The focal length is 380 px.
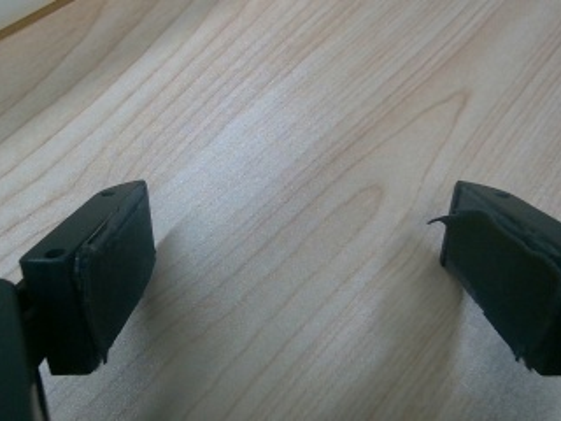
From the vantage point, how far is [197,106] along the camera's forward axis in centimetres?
12.3

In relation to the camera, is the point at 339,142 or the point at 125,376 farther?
the point at 339,142

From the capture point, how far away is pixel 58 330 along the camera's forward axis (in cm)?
6.1

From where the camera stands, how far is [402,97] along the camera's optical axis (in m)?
0.126

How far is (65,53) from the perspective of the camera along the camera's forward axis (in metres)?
0.131

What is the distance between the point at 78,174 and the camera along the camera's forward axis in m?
0.111

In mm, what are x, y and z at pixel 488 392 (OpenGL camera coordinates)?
(49, -43, -90)

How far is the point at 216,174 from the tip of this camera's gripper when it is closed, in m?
0.029

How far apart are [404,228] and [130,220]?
71mm

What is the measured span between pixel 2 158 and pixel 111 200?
6.0cm

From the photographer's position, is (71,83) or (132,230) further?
(71,83)

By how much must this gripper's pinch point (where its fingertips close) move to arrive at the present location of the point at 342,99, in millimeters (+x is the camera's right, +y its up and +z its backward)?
(13, 38, -13)

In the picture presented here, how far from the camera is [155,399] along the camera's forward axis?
8.7 cm

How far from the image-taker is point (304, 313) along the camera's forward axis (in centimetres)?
9.6

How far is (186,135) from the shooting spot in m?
0.118

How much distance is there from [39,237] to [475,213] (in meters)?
0.111

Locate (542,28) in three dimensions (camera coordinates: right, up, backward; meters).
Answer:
(0.096, 0.067, -0.141)

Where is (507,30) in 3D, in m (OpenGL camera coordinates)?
(0.083, 0.066, -0.140)

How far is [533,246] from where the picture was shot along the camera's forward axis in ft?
0.226

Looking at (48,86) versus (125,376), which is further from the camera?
(48,86)

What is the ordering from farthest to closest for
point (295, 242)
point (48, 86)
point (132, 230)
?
point (48, 86) > point (295, 242) > point (132, 230)

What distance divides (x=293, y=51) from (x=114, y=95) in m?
0.063

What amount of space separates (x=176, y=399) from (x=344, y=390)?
0.039 metres

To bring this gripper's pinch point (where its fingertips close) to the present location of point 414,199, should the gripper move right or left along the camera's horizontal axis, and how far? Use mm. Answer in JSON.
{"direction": "right", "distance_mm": 32}

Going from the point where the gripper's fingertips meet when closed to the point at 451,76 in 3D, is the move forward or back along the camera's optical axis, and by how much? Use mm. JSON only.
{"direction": "forward", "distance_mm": 19}

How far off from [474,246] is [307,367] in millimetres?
47

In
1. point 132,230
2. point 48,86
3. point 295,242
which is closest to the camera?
point 132,230
